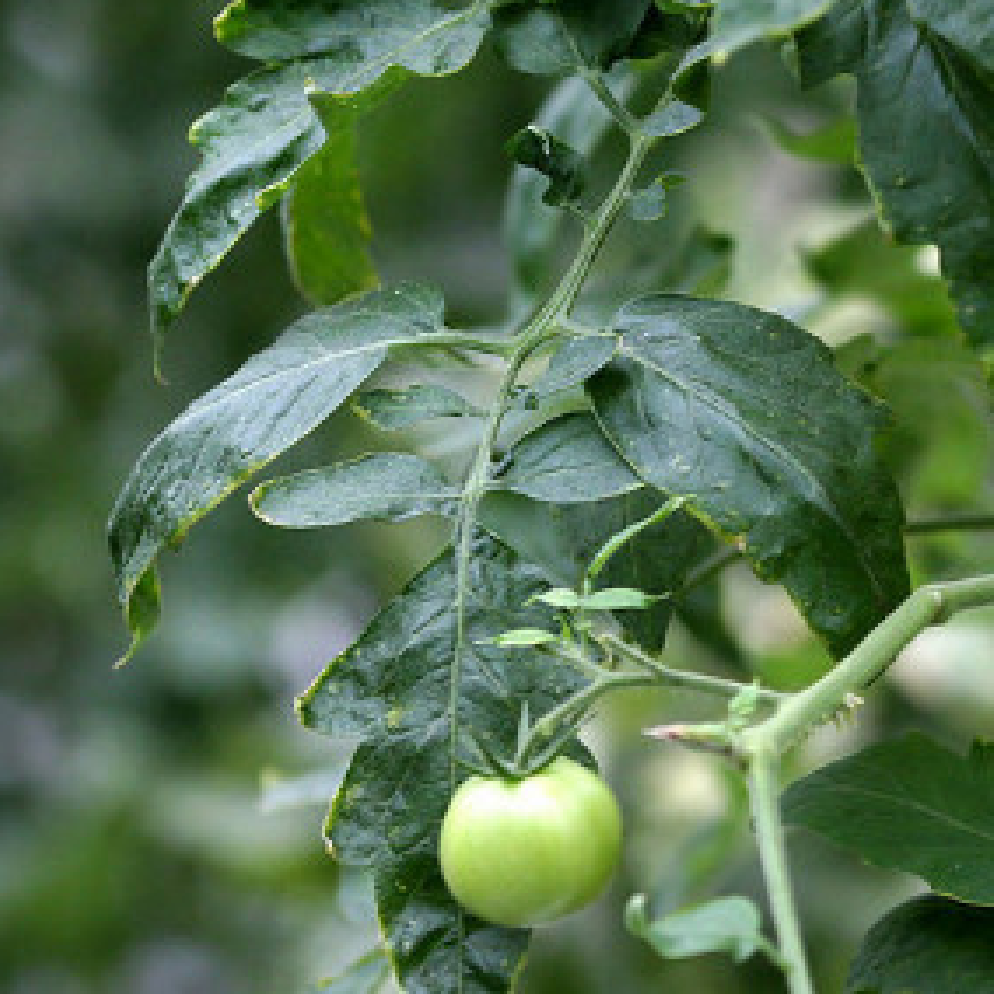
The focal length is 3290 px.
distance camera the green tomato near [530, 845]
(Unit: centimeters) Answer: Close to 50.1 centimeters.
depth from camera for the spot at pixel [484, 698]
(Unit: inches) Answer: Around 20.9 inches.
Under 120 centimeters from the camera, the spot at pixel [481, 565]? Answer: Yes
